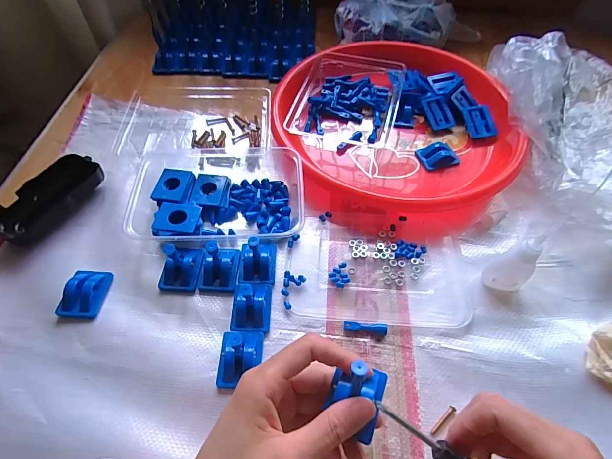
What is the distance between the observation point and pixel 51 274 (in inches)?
13.03

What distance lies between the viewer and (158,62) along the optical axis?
521 mm

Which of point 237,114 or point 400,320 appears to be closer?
point 400,320

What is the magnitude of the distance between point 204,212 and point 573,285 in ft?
1.211

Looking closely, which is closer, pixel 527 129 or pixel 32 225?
pixel 32 225

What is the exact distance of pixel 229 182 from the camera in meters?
0.381

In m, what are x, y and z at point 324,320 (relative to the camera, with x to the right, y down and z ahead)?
(0.016, 0.081, 0.304)

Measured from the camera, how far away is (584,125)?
40.5 centimetres

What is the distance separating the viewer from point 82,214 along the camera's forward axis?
363 millimetres

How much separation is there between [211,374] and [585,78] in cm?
56.0

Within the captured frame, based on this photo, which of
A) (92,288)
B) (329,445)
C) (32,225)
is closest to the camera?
(329,445)

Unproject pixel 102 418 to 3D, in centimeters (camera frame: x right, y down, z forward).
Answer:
(-15.0, 14.0, 25.5)

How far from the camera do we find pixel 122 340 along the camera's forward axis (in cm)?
29.3

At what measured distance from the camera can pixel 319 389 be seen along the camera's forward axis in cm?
23.6

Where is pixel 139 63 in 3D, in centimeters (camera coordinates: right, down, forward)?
(-26.3, -26.3, 54.6)

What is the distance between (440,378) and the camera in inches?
11.00

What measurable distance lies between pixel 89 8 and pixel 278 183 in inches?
18.49

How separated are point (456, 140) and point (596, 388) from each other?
0.961 feet

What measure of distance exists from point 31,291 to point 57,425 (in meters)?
0.132

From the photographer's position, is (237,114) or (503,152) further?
(237,114)

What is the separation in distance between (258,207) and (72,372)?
21.4cm

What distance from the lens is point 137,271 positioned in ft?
1.087

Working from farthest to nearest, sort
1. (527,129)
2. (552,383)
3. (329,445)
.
1. (527,129)
2. (552,383)
3. (329,445)
